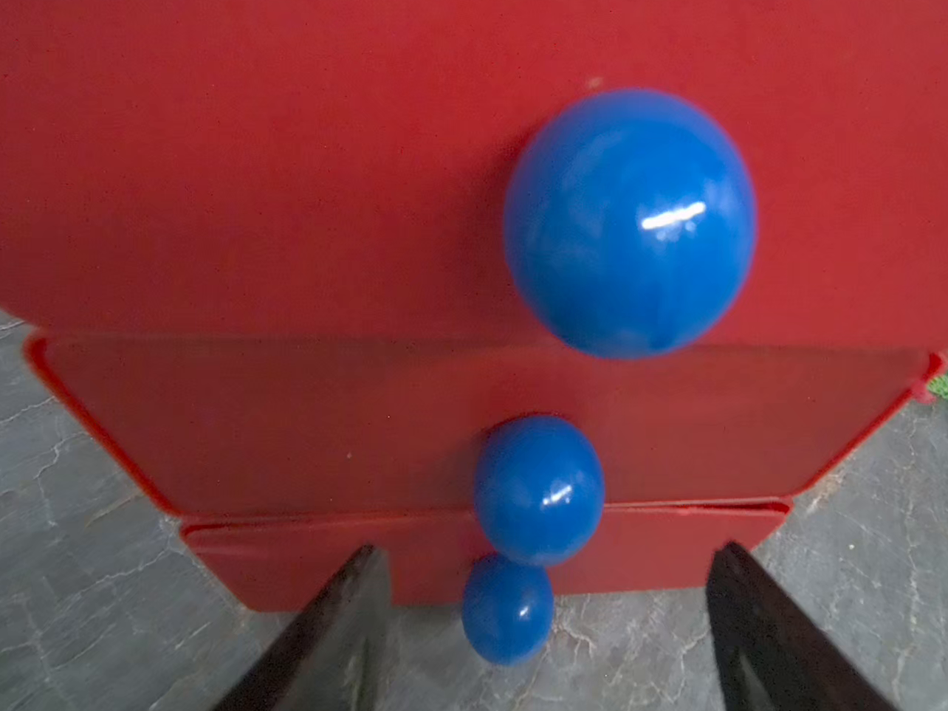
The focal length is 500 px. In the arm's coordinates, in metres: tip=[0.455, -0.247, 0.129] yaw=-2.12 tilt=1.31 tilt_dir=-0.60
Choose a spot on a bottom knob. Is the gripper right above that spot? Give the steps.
Bottom knob: at (507, 606)
Where the gripper would land: (546, 563)
Error right in the image ≈ -0.001 m
Error up in the image ≈ 0.012 m (measured parallel to the ground, though from here the point appears below the landing spot)
Image right, in the arm's axes = (cos(yaw), sin(yaw)) = (cos(-2.12), sin(-2.12)) = (-0.522, -0.853)
Image up, in the arm's axes = (-sin(yaw), cos(yaw)) = (0.853, -0.522)
Move = error right × image right + error up × image up = -0.001 × (-0.522, -0.853) + 0.012 × (0.853, -0.522) = (0.011, -0.005) m
New position = tip + move = (0.455, -0.247) + (0.011, -0.005) = (0.466, -0.252) m
Length of the move = √(0.011² + (-0.005)²) = 0.012 m
Lined up (within 0.02 m)? 0.012 < 0.02, so yes
